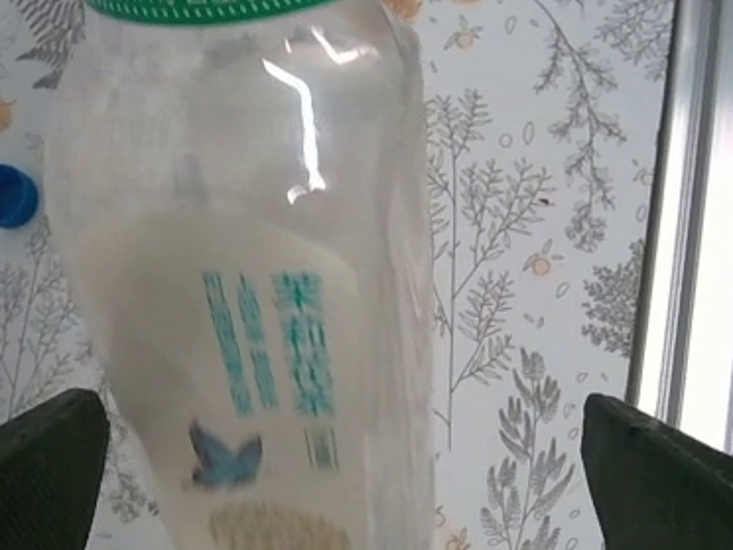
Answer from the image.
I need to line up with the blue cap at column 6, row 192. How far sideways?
17 centimeters left
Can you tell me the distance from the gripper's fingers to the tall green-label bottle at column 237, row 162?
6 centimeters
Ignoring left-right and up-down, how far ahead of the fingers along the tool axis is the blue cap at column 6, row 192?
21 centimeters
